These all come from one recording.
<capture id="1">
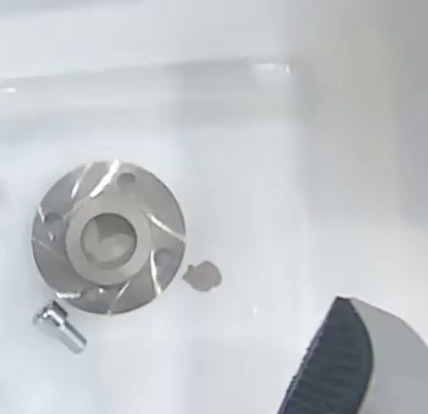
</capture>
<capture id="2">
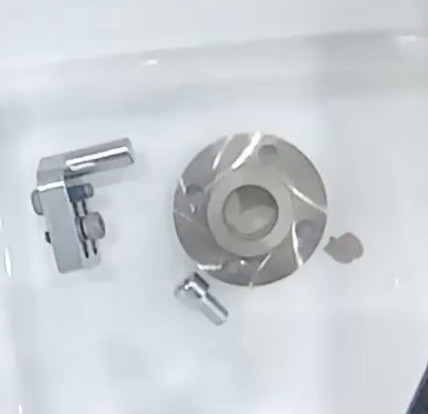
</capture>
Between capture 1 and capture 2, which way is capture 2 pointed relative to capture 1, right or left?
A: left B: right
A
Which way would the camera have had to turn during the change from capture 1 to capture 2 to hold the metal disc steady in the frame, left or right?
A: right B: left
A
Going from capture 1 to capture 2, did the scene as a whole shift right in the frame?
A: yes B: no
A
